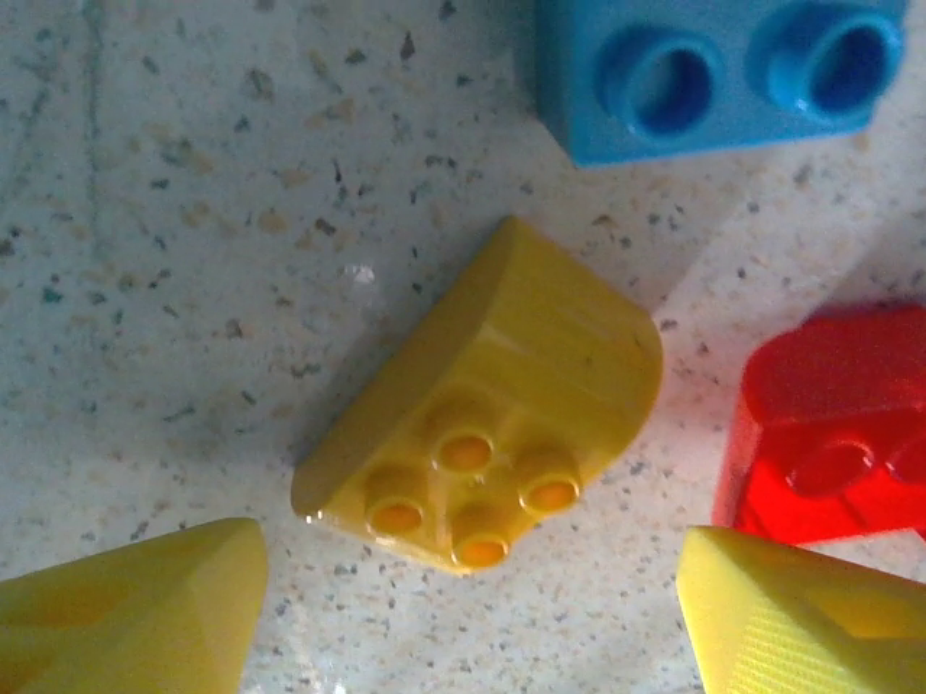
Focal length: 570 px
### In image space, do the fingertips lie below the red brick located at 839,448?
Yes

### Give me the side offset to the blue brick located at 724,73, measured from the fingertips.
Right: 2.2 cm

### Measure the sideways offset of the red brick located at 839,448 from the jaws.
Right: 5.5 cm

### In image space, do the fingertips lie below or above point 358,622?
Above

